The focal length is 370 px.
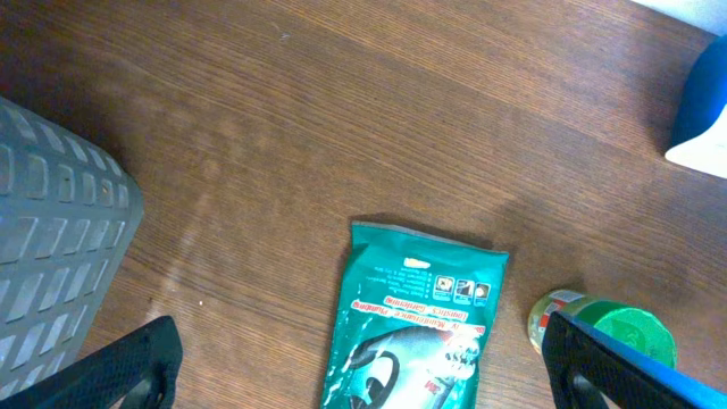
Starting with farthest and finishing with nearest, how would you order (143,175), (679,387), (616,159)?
(616,159)
(143,175)
(679,387)

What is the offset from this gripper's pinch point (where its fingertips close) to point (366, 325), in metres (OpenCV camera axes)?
(0.002, 0.069, 0.220)

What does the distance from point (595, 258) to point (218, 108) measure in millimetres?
380

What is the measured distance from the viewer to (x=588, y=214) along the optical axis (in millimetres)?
349

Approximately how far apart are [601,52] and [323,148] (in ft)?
0.960

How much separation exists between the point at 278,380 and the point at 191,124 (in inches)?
9.58

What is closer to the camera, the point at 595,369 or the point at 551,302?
the point at 595,369

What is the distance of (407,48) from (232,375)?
340 millimetres

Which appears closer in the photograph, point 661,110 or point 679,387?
point 679,387

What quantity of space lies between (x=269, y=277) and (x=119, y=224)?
0.125 meters

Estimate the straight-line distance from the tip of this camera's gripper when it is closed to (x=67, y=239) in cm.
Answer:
21.8

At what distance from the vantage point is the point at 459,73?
35.5 cm

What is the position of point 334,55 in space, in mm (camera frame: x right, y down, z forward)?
(-29, -143, 351)

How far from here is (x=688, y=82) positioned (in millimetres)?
363

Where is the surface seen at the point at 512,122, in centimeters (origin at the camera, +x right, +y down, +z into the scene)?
(14.2, -8.0, 35.3)

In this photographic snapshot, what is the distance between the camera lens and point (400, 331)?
0.312 metres

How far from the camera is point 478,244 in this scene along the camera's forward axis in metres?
0.341

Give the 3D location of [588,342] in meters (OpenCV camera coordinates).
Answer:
(0.048, 0.030, 0.079)

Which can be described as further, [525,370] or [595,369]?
[525,370]

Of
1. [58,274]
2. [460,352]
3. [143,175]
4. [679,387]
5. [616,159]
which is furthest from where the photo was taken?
[616,159]

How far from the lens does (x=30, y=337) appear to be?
0.721 ft

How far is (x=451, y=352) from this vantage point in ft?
1.011

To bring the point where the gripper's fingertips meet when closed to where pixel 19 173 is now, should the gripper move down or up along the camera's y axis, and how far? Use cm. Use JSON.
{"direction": "up", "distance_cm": 4.9}

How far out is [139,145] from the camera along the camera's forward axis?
0.334 m

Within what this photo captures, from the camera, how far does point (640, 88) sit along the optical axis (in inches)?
14.28

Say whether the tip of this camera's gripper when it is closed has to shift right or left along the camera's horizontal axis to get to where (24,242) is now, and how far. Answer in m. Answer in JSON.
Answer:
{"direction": "left", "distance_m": 0.172}

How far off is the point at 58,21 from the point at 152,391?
1.342ft
